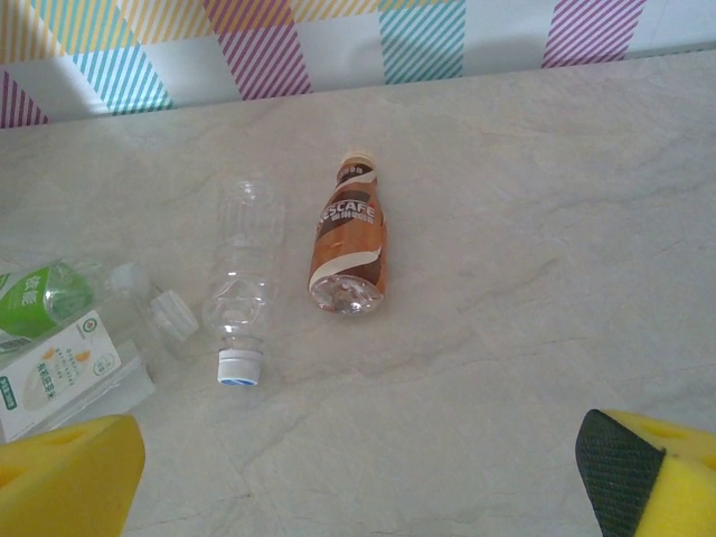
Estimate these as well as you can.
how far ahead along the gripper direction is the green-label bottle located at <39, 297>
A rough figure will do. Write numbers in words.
twenty-three centimetres
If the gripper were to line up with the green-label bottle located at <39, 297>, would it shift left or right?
left
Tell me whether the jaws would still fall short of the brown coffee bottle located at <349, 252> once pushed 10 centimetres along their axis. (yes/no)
yes
